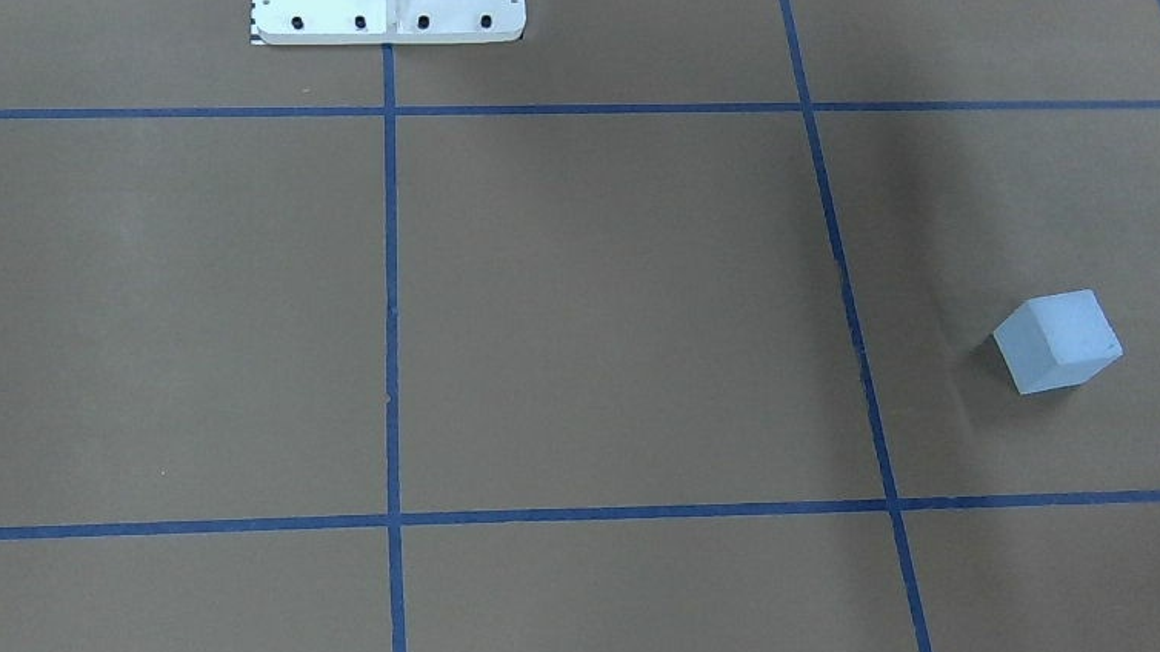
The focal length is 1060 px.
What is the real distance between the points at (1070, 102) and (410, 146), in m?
0.65
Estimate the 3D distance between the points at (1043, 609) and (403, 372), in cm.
53.9
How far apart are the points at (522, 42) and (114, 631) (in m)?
0.66
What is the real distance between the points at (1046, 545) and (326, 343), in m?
0.61
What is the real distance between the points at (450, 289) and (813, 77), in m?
0.43
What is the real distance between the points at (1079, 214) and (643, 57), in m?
0.43
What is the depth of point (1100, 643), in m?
0.82
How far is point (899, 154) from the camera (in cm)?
100.9
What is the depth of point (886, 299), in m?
0.94
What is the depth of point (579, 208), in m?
0.96
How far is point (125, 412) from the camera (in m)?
0.86
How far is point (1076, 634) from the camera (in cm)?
81.8
